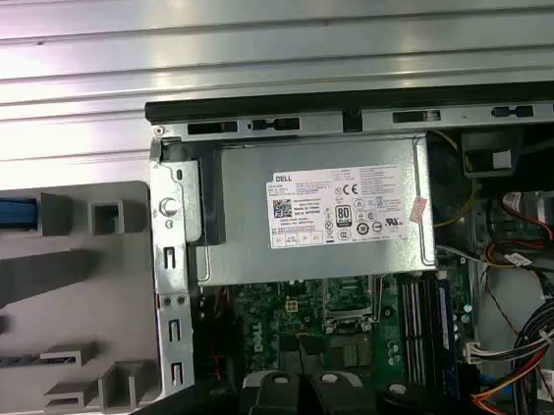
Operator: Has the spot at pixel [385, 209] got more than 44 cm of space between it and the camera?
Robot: No
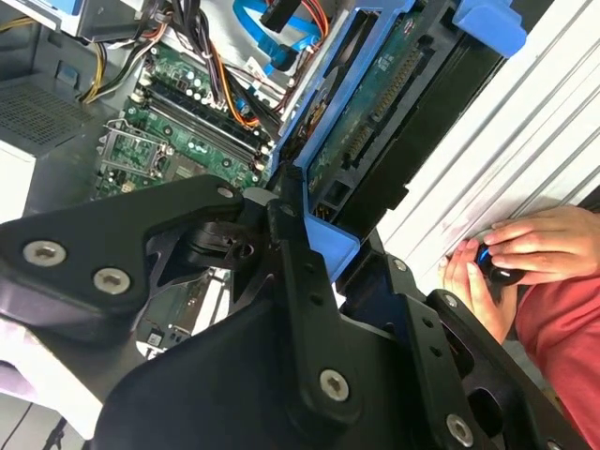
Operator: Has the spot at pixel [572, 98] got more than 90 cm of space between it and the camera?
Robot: No
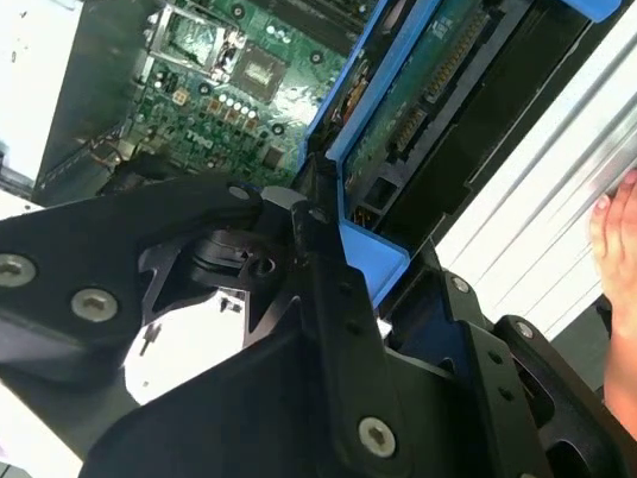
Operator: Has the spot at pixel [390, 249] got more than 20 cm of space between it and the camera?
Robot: No
